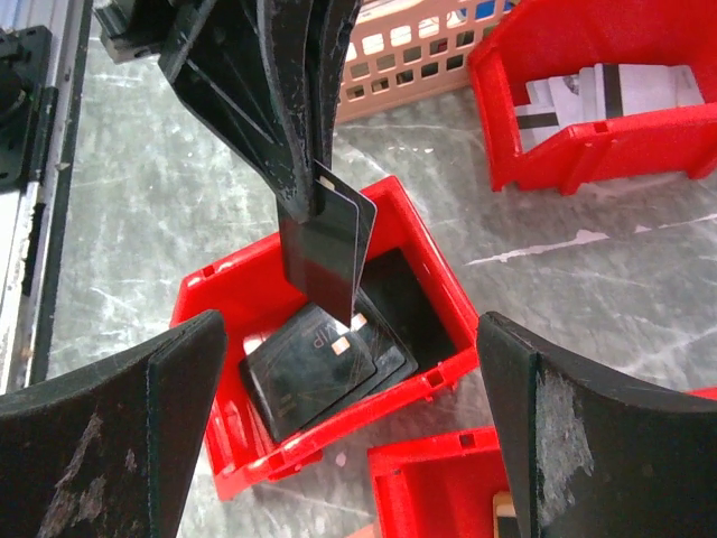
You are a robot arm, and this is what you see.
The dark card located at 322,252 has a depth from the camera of 21 centimeters.
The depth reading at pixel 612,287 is 30 centimeters.
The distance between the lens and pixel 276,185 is 20 centimeters.
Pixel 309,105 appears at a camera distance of 17 centimeters.
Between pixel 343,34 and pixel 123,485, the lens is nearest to pixel 123,485.
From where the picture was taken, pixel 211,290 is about 27 centimeters away.
